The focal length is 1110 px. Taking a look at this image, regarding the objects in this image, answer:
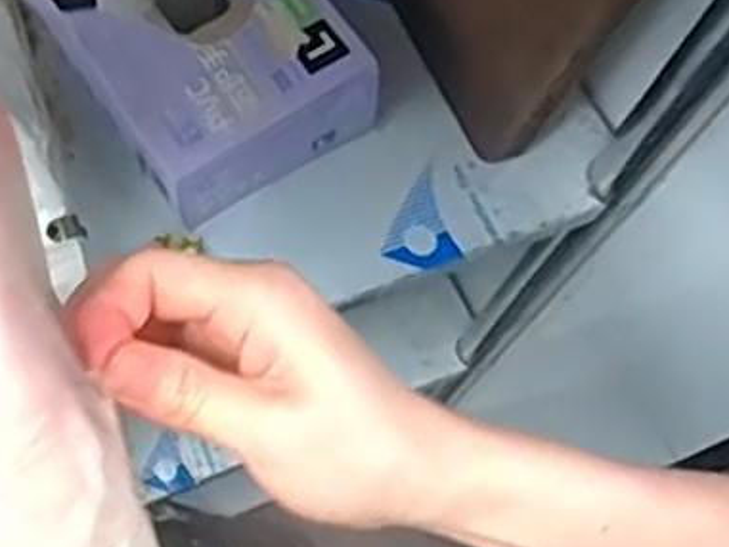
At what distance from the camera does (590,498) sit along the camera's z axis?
1.118 ft

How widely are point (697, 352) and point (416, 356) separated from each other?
34.1cm

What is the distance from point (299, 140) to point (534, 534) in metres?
0.314

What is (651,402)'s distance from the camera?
767mm

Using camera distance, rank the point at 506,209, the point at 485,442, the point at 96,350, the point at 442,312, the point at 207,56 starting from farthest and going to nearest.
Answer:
the point at 442,312 → the point at 506,209 → the point at 207,56 → the point at 485,442 → the point at 96,350

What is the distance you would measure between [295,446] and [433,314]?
70.2 centimetres

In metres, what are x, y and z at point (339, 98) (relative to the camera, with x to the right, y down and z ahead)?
(-0.015, -0.094, 0.595)

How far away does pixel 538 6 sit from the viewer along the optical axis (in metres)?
0.548

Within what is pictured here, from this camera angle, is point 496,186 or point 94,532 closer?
point 94,532

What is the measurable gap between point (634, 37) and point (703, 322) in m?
0.162

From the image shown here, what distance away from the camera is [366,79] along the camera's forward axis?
595 mm

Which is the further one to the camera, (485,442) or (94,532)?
(485,442)

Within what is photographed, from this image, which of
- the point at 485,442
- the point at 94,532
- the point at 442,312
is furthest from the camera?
the point at 442,312

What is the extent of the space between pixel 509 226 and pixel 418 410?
0.335 m

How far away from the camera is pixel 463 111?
25.34 inches

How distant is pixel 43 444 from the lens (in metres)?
0.251

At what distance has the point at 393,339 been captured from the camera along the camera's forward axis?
992mm

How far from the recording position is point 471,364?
3.207ft

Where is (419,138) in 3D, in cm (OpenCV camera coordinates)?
(3.0, -7.8, 64.7)

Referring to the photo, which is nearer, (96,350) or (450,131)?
(96,350)

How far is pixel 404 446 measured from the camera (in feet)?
1.017

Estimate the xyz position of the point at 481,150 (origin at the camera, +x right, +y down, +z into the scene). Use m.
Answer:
(0.063, -0.071, 0.647)

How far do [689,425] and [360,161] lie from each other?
26.3 centimetres
